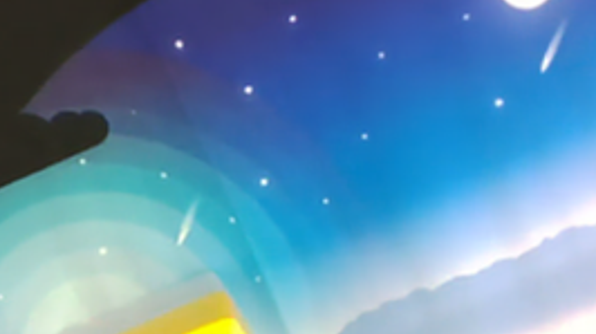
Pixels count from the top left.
Report the depth value at the surface at (507, 43).
Roughly 38.9 cm.
From the camera's point of view, is the surface at (469, 10) more than 20 cm away? Reply YES or NO.
YES
Please tell me the depth of the surface at (131, 317) as seen from the camera.
I'd estimate 37.9 cm.
